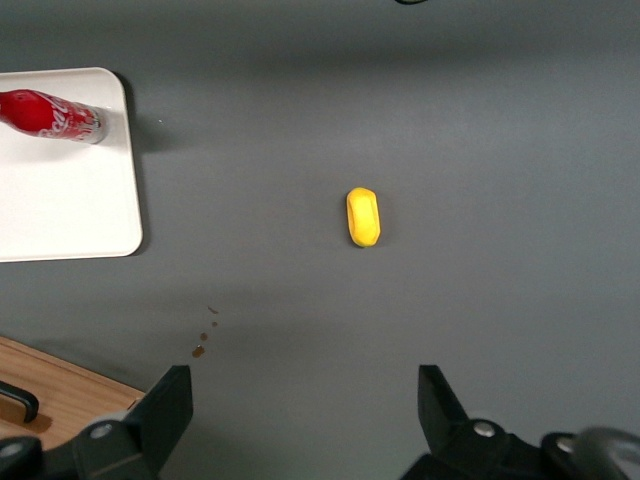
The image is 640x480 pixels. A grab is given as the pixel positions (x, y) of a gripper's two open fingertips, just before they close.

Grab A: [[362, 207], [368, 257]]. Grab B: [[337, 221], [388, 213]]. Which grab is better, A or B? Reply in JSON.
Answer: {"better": "B", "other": "finger_hits_object"}

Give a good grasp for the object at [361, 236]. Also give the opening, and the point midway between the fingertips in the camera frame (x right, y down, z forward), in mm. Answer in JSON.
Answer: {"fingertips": [[341, 219], [384, 214]], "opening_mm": 61, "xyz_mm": [54, -33, 544]}

